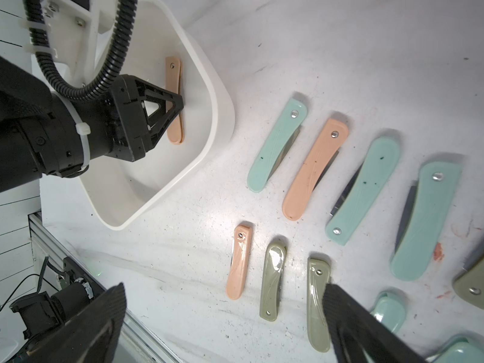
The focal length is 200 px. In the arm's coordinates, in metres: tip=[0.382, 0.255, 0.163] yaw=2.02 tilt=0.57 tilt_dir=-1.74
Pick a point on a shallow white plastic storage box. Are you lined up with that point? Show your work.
Shallow white plastic storage box: pixel (217, 103)
Going straight down, the gripper lands at: (283, 215)
Offset right in the image ≈ -0.048 m
Offset up in the image ≈ 0.101 m
Image right, in the arm's axes = (cos(yaw), sin(yaw)) = (cos(2.02), sin(2.02)) = (-0.434, 0.901)
Image up, in the arm's axes = (-sin(yaw), cos(yaw)) = (-0.901, -0.434)
Move = offset right × image right + offset up × image up = -0.048 × (-0.434, 0.901) + 0.101 × (-0.901, -0.434) = (-0.070, -0.087) m
Target = tip + move = (0.382, 0.255) + (-0.070, -0.087) = (0.312, 0.168) m
Length of the move = √((-0.070)² + (-0.087)²) = 0.112 m
Lined up (within 0.02 m)? 0.112 ≥ 0.02, so no
